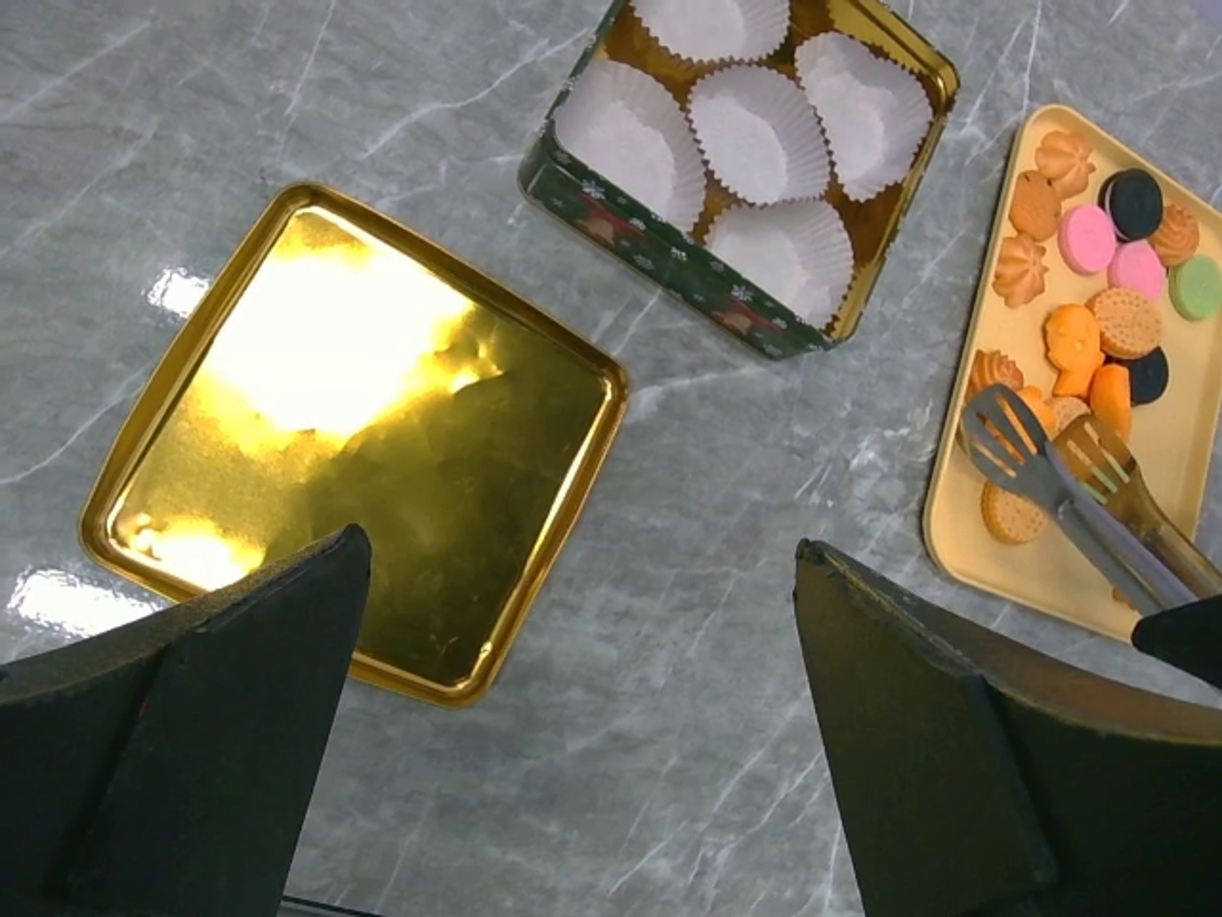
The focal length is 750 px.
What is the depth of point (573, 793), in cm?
35.5
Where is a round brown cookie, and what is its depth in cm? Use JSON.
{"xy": [1131, 319], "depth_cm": 46.9}
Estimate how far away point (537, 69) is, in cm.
35.8
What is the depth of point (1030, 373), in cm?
46.2
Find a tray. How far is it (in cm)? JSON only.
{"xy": [354, 377], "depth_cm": 32.4}
